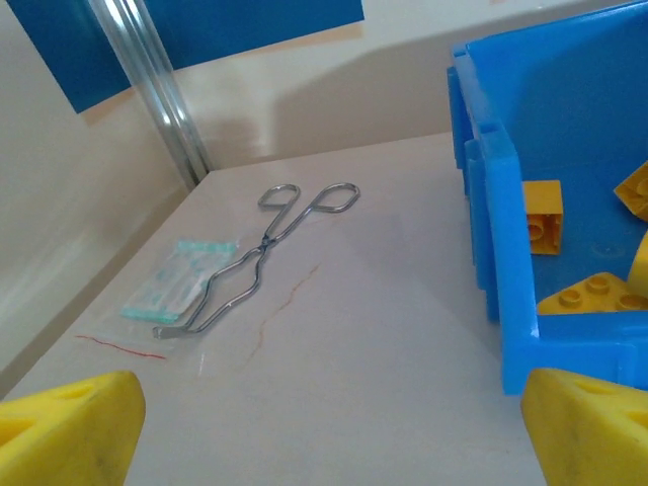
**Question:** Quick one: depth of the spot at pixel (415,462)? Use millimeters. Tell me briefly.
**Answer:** 172 millimeters.

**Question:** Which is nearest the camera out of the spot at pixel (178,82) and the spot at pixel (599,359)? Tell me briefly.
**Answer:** The spot at pixel (599,359), I think.

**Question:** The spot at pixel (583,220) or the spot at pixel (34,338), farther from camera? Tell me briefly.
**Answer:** The spot at pixel (34,338), I'd say.

